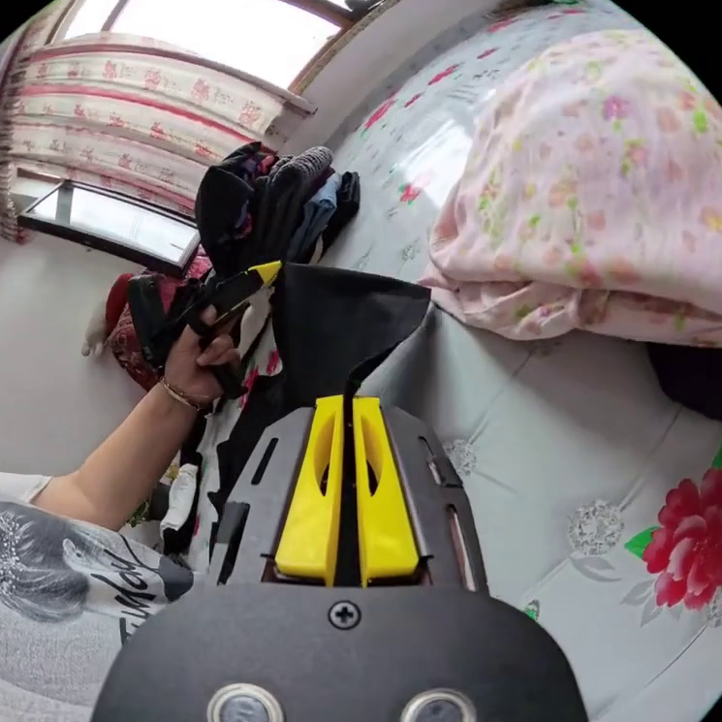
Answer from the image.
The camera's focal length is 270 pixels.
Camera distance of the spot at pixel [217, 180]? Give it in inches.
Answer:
approximately 19.2 inches
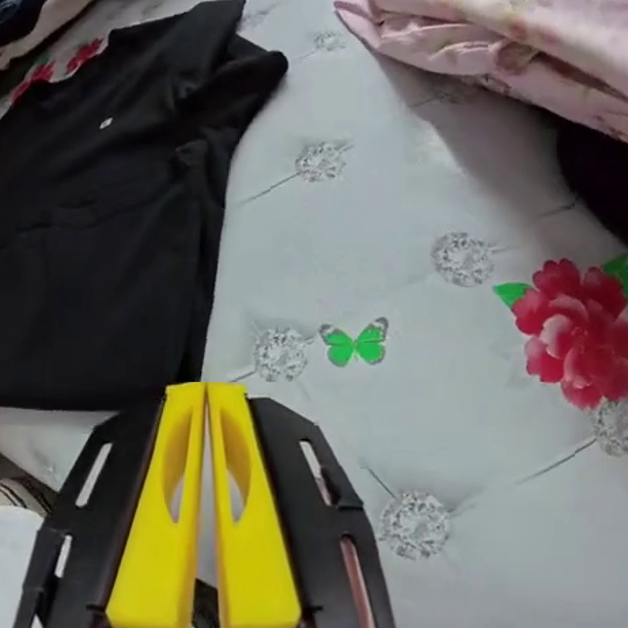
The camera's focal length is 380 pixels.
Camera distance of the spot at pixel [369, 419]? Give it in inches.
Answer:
approximately 8.2 inches
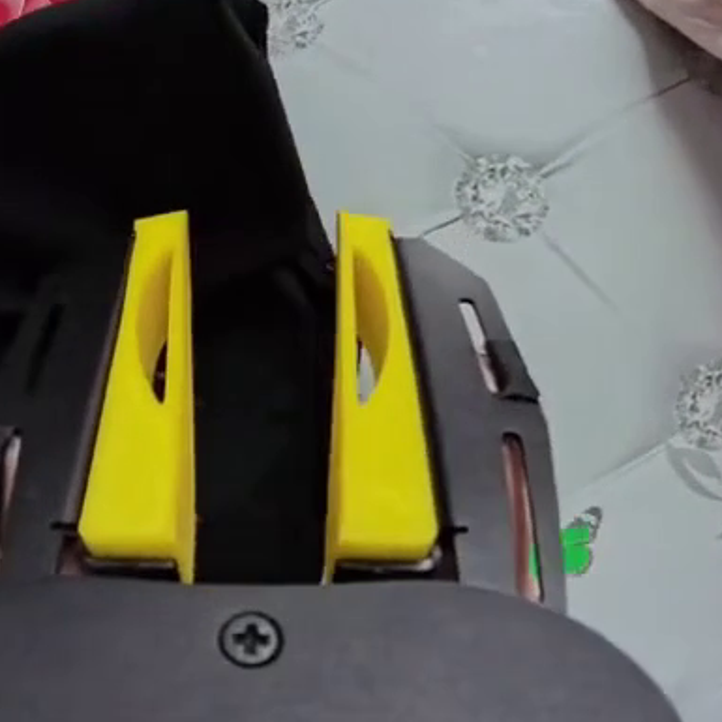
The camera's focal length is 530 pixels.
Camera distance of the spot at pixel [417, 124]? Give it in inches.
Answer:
approximately 7.8 inches
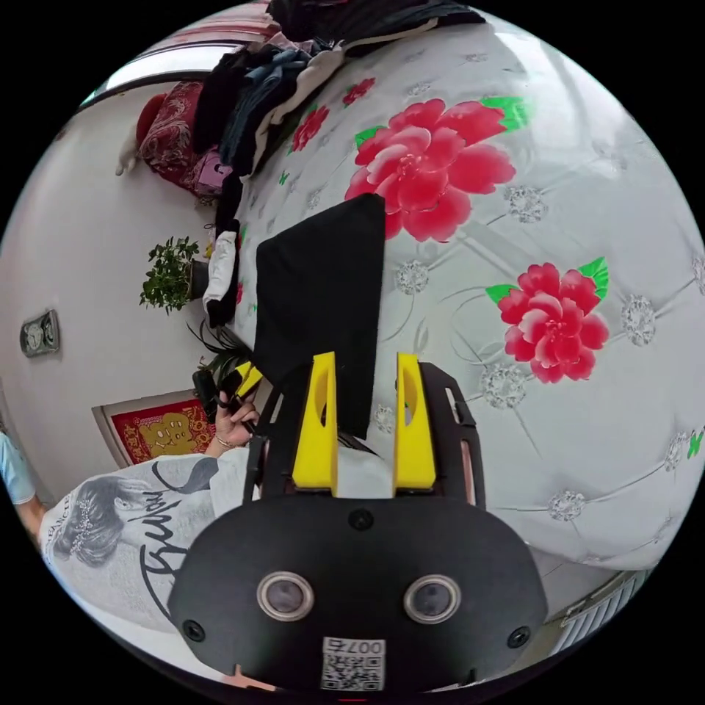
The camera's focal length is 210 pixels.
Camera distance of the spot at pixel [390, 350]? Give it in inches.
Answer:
approximately 8.7 inches
